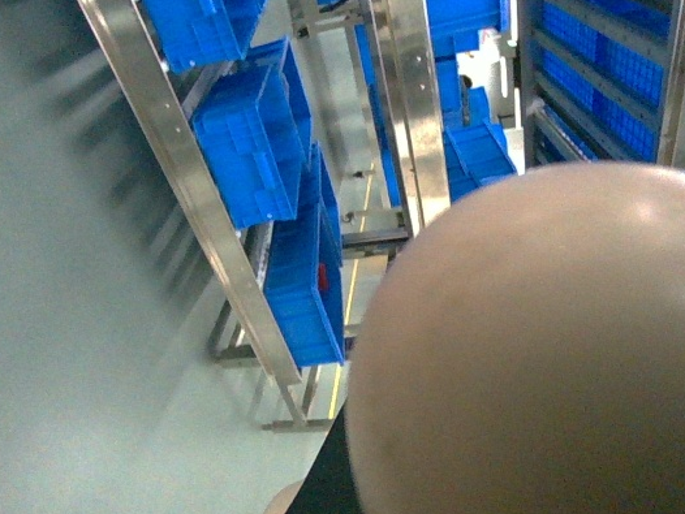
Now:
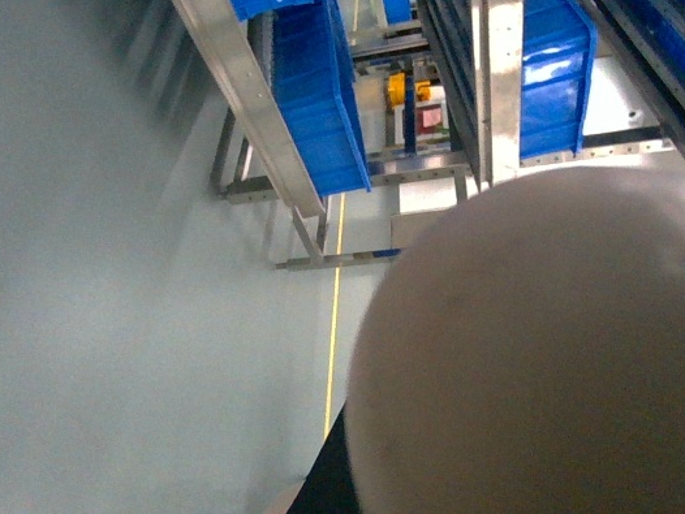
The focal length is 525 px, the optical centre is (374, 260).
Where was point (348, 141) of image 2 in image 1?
[322, 322]
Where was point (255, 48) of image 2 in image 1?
[252, 245]
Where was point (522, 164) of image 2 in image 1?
hidden
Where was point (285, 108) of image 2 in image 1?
[272, 294]
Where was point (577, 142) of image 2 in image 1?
hidden
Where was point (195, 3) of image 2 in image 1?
[203, 218]
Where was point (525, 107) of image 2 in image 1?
hidden
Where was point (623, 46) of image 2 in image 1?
hidden
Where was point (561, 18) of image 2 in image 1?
hidden
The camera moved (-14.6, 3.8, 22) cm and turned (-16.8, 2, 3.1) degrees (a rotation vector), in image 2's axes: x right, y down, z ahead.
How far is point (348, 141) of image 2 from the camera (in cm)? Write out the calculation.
In image 1: (322, 322)
Lens distortion: small
With the camera's turn undone = (322, 322) rotated by (16.8, -2, -3.1) degrees = (302, 170)
Parallax in x = 302 - 348 = -46 px
Pixels from centre = 302 - 374 = -72 px
Depth = (focal length * move right - pixels from centre * move ahead) / parallax = (525 * (-14.6) - (-72) * 22) / (-46) = (-7665 - (-1584)) / (-46) = -6081 / (-46) = 132.2 cm
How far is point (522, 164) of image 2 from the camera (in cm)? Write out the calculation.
In image 1: hidden, so can't triangulate
Estimated depth ≈ 150.1 cm
